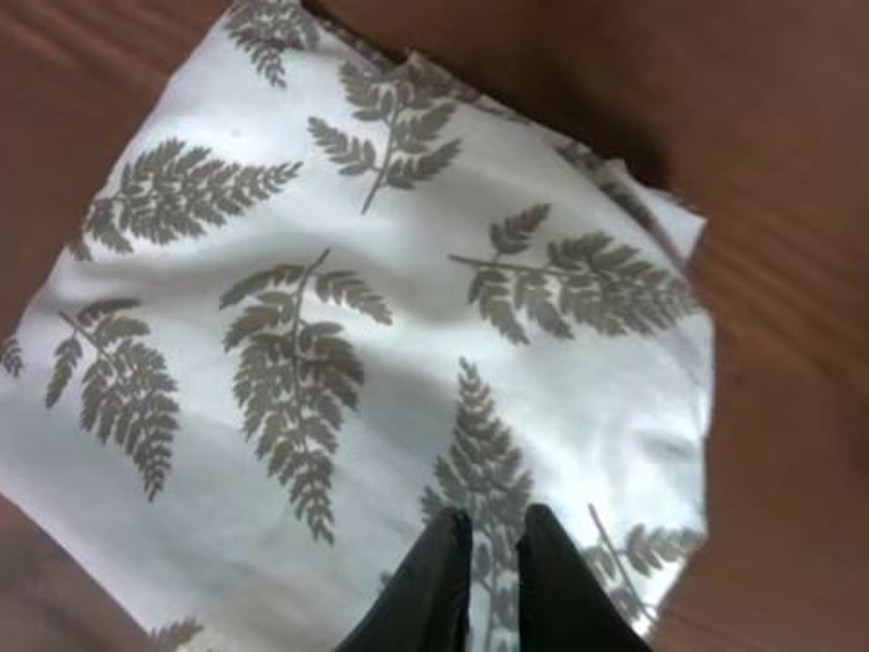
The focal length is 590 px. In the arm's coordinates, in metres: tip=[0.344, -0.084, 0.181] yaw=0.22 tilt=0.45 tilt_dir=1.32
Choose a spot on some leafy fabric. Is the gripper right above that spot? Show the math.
Leafy fabric: pixel (127, 383)
Where the gripper would land: (413, 410)
Error right in the image ~ -0.093 m
Error up in the image ~ 0.009 m
Image right, in the arm's axes = (cos(yaw), sin(yaw)) = (cos(0.22), sin(0.22)) = (0.976, 0.218)
Image up, in the arm's axes = (-sin(yaw), cos(yaw)) = (-0.218, 0.976)
Move = error right * image right + error up * image up = -0.093 * (0.976, 0.218) + 0.009 * (-0.218, 0.976) = (-0.093, -0.011) m
Goal = tip + move = (0.344, -0.084) + (-0.093, -0.011) = (0.251, -0.095) m
Distance to move = sqrt((-0.093)**2 + (-0.011)**2) = 0.094 m
Lined up (within 0.02 m)? 0.094 >= 0.02, so no
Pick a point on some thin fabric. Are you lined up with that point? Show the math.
Thin fabric: pixel (364, 328)
Where the gripper would land: (413, 410)
Error right in the image ~ -0.015 m
Error up in the image ~ 0.027 m
Image right, in the arm's axes = (cos(yaw), sin(yaw)) = (cos(0.22), sin(0.22)) = (0.976, 0.218)
Image up, in the arm's axes = (-sin(yaw), cos(yaw)) = (-0.218, 0.976)
Move = error right * image right + error up * image up = -0.015 * (0.976, 0.218) + 0.027 * (-0.218, 0.976) = (-0.021, 0.023) m
Goal = tip + move = (0.344, -0.084) + (-0.021, 0.023) = (0.323, -0.061) m
Distance to move = sqrt((-0.021)**2 + 0.023**2) = 0.031 m
Lined up (within 0.02 m)? 0.031 >= 0.02, so no
